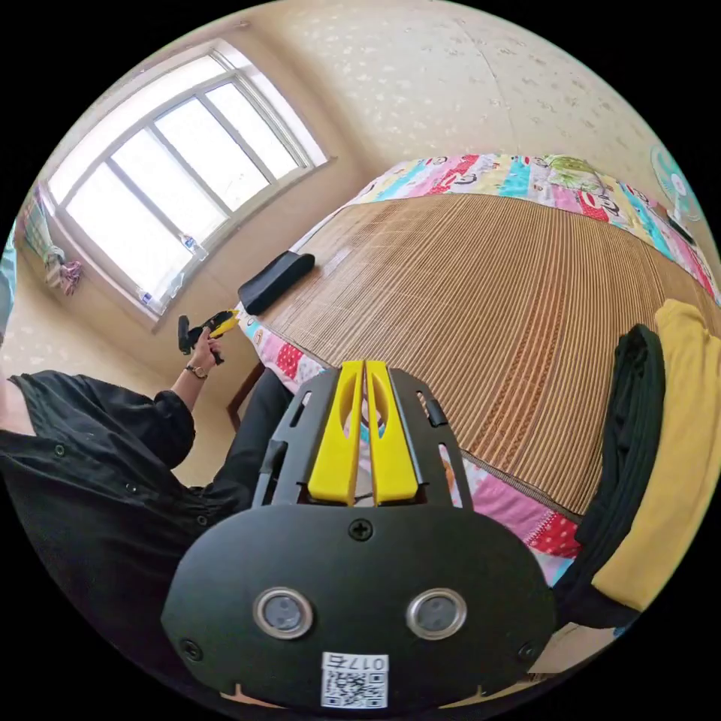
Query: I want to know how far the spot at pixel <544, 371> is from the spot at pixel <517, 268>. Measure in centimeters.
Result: about 29.6 centimeters
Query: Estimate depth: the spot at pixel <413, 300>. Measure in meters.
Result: about 0.507 meters
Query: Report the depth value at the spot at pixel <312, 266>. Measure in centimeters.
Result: about 87.9 centimeters
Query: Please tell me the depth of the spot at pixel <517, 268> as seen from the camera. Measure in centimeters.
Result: about 41.2 centimeters
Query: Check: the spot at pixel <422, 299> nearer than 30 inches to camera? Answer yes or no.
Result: yes
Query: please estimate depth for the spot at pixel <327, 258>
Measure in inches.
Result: about 34.4 inches
